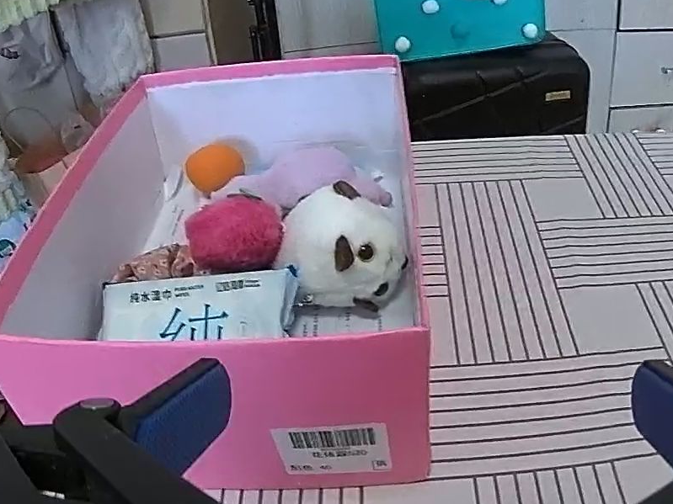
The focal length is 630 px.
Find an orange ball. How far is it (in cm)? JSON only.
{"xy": [212, 165], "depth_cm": 44.5}
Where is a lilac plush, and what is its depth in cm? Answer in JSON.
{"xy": [296, 172], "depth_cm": 41.8}
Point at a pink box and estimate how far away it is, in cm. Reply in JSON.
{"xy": [301, 393], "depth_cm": 23.7}
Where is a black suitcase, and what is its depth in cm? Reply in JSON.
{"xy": [526, 89], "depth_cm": 106.1}
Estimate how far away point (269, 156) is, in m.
0.489
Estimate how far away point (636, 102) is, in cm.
136.1
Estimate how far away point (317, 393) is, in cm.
23.8
